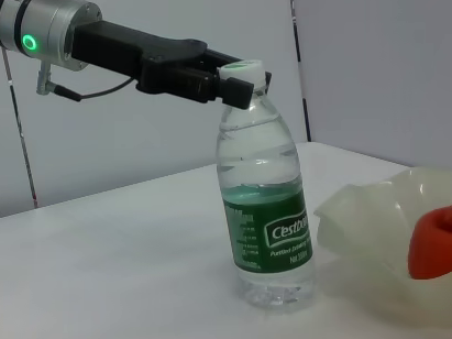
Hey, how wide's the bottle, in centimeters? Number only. 6.0
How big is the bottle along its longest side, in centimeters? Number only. 18.7
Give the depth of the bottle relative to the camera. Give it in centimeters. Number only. 48.7
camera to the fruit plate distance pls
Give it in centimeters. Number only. 55.5
